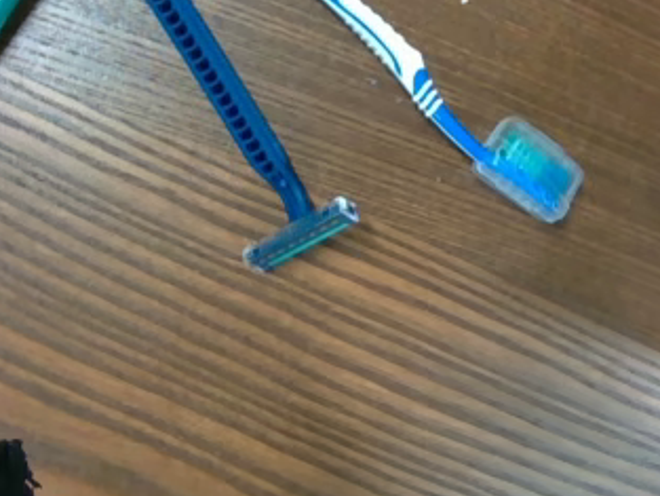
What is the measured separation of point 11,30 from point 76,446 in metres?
0.143

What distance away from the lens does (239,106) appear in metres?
0.227

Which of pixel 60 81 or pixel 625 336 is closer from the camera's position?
pixel 60 81

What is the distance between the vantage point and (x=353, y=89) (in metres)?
0.238

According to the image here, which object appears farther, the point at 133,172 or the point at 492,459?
the point at 492,459

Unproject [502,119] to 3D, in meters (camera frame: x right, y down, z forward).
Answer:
(0.062, -0.046, 0.243)

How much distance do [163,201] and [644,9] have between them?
0.612 feet

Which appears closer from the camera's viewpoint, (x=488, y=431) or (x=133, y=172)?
(x=133, y=172)

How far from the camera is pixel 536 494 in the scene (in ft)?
0.855

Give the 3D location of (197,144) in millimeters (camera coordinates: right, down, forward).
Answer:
(-45, -36, 237)

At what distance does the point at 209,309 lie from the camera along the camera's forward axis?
0.243 m

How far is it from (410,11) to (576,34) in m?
0.062

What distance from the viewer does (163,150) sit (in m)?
0.236

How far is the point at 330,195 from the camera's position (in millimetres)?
242

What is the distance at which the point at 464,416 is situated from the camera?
0.836 ft

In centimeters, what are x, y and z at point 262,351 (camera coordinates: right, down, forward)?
(-2.4, 3.7, 24.7)

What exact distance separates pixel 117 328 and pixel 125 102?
78 mm

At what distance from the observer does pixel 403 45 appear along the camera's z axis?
0.751ft

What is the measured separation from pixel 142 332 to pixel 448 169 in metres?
0.122

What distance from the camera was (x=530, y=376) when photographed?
25.5 centimetres

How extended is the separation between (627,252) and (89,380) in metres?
0.201
